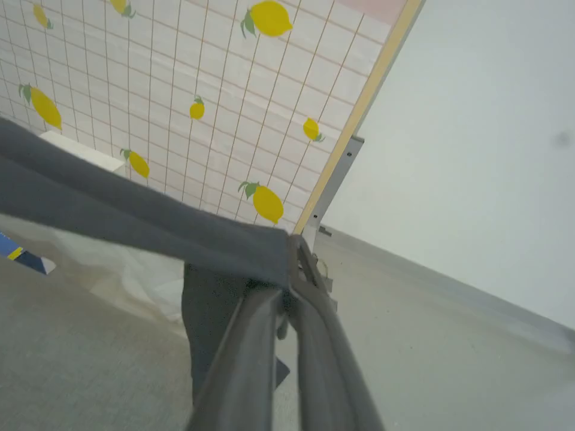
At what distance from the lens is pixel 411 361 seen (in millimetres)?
799

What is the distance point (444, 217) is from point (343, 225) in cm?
27.9

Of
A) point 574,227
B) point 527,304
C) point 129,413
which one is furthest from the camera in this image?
point 527,304

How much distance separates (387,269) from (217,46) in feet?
2.66

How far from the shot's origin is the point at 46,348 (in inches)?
9.19

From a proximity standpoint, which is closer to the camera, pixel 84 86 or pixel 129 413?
pixel 129 413

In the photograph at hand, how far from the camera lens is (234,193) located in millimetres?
688

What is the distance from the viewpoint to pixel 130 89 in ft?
1.90

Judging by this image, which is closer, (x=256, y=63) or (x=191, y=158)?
(x=256, y=63)

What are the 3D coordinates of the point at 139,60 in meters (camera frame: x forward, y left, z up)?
(0.544, 0.284, 0.298)

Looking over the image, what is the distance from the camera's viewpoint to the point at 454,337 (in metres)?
0.90

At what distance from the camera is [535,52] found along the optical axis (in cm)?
56.4

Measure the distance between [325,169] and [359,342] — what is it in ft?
1.60

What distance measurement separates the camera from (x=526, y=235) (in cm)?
81.4

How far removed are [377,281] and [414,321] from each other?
0.15 meters

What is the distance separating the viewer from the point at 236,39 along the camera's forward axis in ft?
1.64

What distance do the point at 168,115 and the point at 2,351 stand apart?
499 millimetres

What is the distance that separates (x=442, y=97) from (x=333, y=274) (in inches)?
22.12

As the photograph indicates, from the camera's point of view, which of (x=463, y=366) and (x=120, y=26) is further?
(x=463, y=366)

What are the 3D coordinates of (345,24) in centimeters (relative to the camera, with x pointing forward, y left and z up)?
(46.6, -9.3, 30.6)

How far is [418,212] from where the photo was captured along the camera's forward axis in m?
0.84

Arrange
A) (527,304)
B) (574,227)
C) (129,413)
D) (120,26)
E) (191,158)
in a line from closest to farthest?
(129,413), (120,26), (191,158), (574,227), (527,304)

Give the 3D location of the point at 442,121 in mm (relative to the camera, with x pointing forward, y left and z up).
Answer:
(685, -358, 216)
